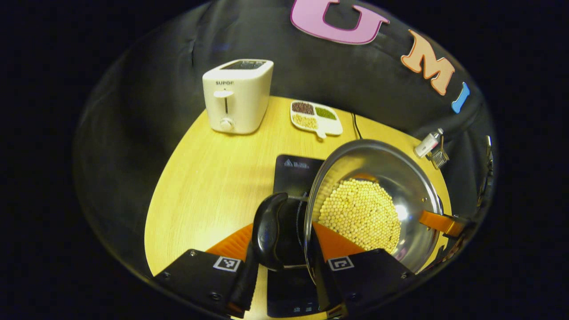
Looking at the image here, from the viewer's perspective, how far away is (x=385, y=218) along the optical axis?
0.585 feet

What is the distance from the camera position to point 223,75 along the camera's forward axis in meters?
0.188

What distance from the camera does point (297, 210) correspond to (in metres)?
0.180

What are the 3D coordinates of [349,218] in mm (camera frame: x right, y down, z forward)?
(94, 91, 176)

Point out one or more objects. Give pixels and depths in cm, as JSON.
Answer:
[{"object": "induction cooktop", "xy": [295, 169], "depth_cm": 22.6}]

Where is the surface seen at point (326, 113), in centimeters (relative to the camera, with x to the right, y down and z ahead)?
(13.5, -18.2, 42.0)

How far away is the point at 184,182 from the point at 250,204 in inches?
5.45

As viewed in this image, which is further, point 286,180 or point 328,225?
point 286,180

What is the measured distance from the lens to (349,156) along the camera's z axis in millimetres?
181

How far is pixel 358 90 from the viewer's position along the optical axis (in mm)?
395

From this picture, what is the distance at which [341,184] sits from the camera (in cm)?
20.6

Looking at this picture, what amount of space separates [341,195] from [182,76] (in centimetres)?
61.2

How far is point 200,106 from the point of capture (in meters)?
0.440

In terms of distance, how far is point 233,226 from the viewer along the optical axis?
0.195m

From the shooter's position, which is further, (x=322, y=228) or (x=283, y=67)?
(x=283, y=67)

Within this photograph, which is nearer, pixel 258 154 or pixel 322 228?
pixel 322 228

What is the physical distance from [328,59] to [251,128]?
1.159ft

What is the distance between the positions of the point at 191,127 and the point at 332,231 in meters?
0.387
